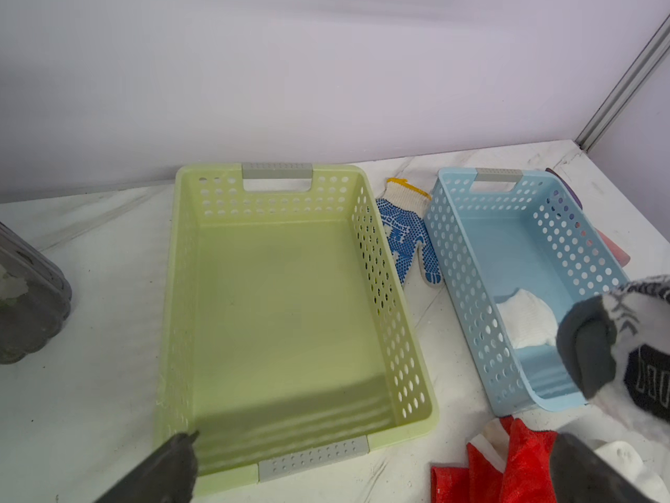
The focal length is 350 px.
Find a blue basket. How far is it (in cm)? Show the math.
Location: (460, 249)
Edge pixels: (454, 308), (611, 251)
Size in pixels = √((611 − 454)² + (308 − 251)²) = 167 px
Actual size ≈ 22.4 cm
Distance = focal length × actual size / size in pixels = 350 × 22.4 / 167 = 46.9 cm
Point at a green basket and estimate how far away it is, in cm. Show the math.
Location: (184, 293)
Edge pixels: (227, 164), (309, 467)
Size in pixels = √((309 − 227)² + (467 − 164)²) = 314 px
Actual size ≈ 29.5 cm
Distance = focal length × actual size / size in pixels = 350 × 29.5 / 314 = 32.9 cm
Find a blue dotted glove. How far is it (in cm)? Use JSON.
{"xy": [406, 232], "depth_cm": 50.5}
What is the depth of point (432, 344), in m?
0.422
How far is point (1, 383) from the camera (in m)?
0.303
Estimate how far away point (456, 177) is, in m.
0.480
